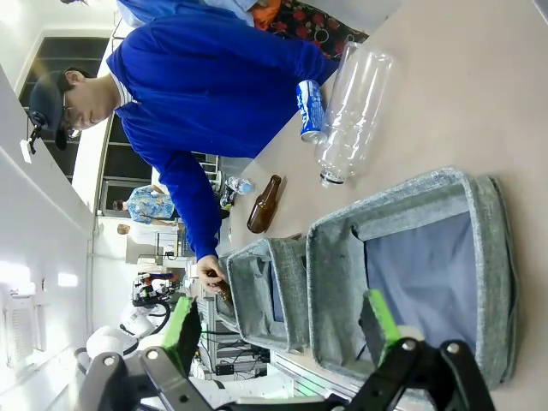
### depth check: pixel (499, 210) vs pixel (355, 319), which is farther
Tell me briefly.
Pixel (355, 319) is more distant.

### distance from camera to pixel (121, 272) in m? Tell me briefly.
Somewhere near 4.94 m.

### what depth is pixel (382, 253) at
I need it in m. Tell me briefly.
Its depth is about 0.42 m.

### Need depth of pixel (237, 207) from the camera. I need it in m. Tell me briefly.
Its depth is about 1.19 m.

